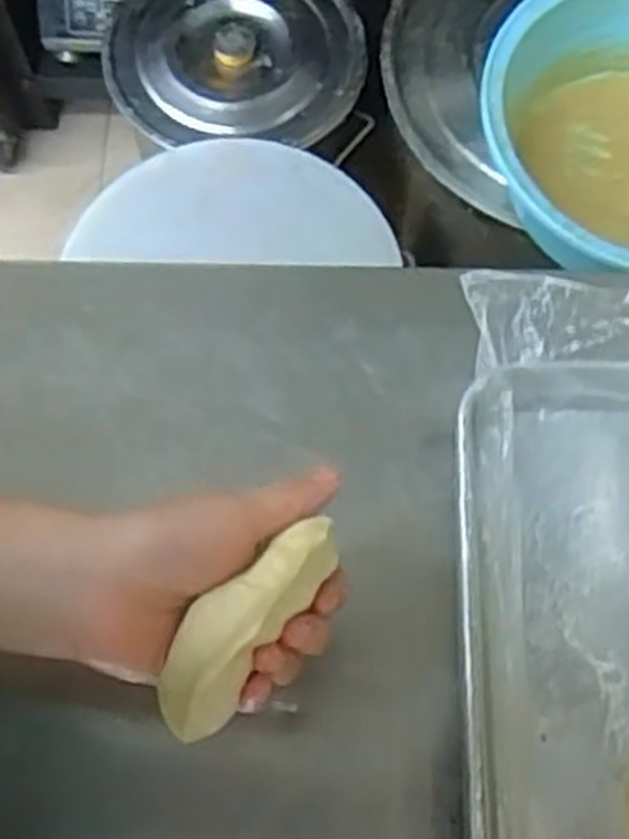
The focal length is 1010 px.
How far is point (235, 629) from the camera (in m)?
0.390
